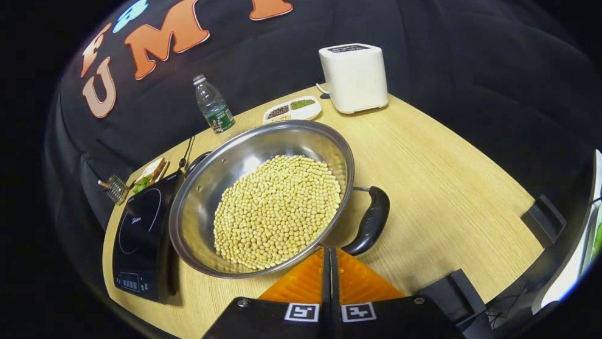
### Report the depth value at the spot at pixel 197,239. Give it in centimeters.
23.2 cm

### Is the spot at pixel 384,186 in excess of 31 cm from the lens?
no

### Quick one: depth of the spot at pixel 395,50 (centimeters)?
64.5 cm

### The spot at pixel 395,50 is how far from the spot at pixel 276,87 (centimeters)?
56.8 cm

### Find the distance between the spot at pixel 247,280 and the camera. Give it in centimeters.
20.0 cm

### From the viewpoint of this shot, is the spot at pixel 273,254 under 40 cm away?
yes

